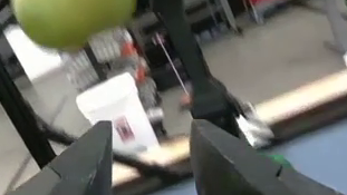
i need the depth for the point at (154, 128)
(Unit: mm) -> About 2949 millimeters from the camera.
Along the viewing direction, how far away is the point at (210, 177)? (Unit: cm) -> 9.1 centimeters or so.
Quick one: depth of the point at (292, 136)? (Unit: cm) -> Around 75.7 centimeters.
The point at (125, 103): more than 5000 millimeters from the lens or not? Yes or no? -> no
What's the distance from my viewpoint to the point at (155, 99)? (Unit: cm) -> I'd estimate 337.4 centimeters.
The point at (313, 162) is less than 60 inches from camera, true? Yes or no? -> yes
